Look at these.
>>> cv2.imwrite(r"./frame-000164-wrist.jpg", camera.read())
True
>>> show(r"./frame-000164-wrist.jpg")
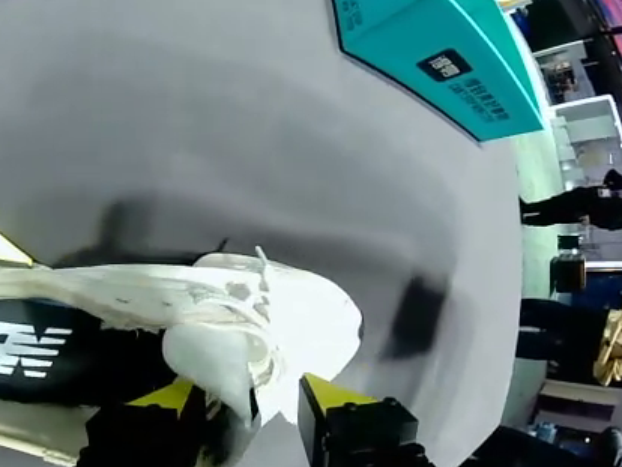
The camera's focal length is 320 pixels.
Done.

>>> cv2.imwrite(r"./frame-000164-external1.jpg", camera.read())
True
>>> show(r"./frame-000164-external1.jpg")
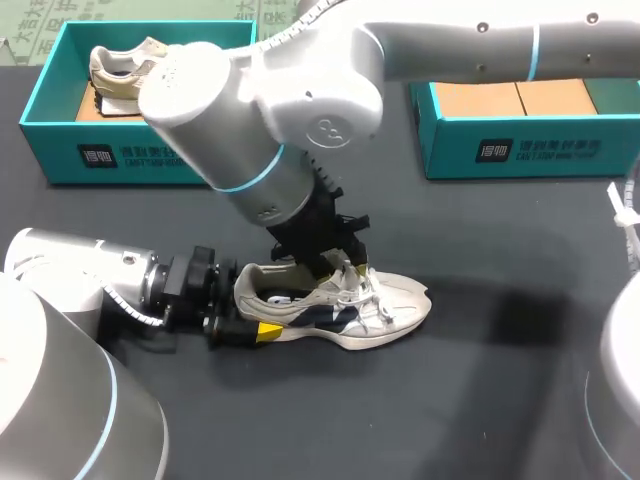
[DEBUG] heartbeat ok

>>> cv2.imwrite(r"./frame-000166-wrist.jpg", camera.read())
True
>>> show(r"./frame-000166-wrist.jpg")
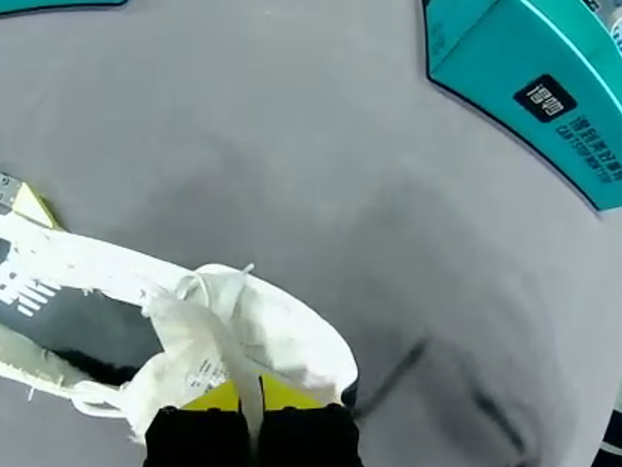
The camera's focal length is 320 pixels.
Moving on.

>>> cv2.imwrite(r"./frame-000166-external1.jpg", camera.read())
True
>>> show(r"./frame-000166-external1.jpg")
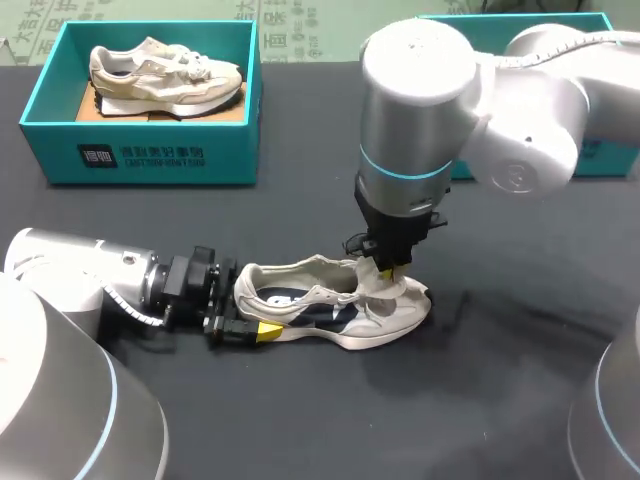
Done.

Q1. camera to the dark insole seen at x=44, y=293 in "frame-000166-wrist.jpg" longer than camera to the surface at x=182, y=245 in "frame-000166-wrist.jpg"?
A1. no

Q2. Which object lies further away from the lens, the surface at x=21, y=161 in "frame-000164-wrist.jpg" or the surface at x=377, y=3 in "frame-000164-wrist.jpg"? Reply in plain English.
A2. Of the surface at x=21, y=161 in "frame-000164-wrist.jpg" and the surface at x=377, y=3 in "frame-000164-wrist.jpg", the more remote from the camera is the surface at x=377, y=3 in "frame-000164-wrist.jpg".

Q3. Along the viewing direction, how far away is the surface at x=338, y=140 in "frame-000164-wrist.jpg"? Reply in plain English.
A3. The z-distance from the camera to the surface at x=338, y=140 in "frame-000164-wrist.jpg" is 30 cm.

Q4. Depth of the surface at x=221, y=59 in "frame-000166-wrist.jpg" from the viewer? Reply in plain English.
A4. Seen from the camera, the surface at x=221, y=59 in "frame-000166-wrist.jpg" lies at a depth of 24 cm.

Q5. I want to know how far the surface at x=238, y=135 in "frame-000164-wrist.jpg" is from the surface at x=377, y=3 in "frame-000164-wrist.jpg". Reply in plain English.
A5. The straight-line distance between the surface at x=238, y=135 in "frame-000164-wrist.jpg" and the surface at x=377, y=3 in "frame-000164-wrist.jpg" is 21 cm.

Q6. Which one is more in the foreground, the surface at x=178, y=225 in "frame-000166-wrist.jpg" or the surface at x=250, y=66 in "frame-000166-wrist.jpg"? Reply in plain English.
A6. Checking the surface at x=178, y=225 in "frame-000166-wrist.jpg" against the surface at x=250, y=66 in "frame-000166-wrist.jpg", the one with less depth is the surface at x=178, y=225 in "frame-000166-wrist.jpg".

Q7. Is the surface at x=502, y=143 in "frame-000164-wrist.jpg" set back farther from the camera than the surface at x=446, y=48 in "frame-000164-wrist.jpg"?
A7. yes

